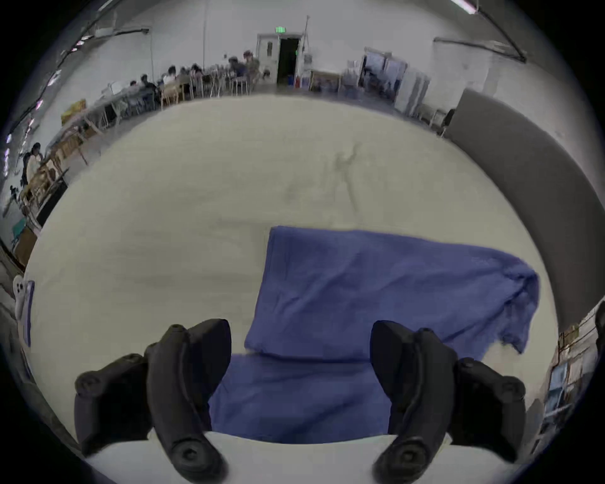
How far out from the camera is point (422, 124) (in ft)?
12.544

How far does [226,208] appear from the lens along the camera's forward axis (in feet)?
1.430

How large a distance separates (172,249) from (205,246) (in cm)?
9.4

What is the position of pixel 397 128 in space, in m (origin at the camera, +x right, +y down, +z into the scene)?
(0.470, -0.565, 0.687)

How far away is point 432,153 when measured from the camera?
0.671 metres

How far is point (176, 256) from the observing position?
0.365 metres

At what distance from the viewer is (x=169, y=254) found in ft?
1.194

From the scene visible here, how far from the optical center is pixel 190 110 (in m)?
0.647

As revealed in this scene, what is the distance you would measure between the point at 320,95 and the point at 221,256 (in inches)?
206.66

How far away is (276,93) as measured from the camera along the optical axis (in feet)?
11.112

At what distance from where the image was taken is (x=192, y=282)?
34.8 centimetres

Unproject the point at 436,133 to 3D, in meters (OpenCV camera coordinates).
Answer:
(3.914, -3.213, 3.608)

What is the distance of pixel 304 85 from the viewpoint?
451.4 centimetres

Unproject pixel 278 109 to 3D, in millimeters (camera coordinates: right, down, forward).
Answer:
(-110, -603, 659)

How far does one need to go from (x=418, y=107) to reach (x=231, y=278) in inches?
283.61
